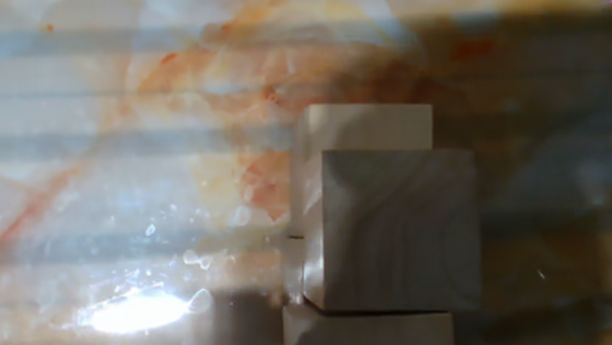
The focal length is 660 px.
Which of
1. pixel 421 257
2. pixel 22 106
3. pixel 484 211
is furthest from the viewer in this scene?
pixel 484 211

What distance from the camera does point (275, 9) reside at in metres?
0.30

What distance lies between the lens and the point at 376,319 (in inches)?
7.55

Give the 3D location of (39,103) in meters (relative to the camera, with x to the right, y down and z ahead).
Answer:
(-0.116, -0.030, 0.286)

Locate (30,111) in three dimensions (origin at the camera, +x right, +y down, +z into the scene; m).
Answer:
(-0.120, -0.027, 0.285)

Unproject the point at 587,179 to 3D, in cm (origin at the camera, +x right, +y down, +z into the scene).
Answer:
(12.7, 0.3, 31.4)

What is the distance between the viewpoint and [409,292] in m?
0.20

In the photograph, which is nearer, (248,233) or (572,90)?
(248,233)

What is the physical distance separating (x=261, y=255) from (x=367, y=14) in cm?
11.9

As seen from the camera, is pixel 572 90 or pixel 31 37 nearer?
pixel 31 37

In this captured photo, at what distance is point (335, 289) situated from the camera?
196mm

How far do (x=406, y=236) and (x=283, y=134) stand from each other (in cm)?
11.2

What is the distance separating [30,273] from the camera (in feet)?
0.91

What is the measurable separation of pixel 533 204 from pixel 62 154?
211mm

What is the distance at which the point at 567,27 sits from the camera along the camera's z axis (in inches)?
12.56

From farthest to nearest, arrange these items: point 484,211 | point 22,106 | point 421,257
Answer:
point 484,211 > point 22,106 > point 421,257

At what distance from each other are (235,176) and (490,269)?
12.2cm

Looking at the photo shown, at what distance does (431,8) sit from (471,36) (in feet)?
0.07

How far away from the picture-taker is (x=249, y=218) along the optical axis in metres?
0.29

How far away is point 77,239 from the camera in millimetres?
282

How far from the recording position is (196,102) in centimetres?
29.4

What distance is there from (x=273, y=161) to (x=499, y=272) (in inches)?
4.44

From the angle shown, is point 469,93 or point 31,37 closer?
point 31,37
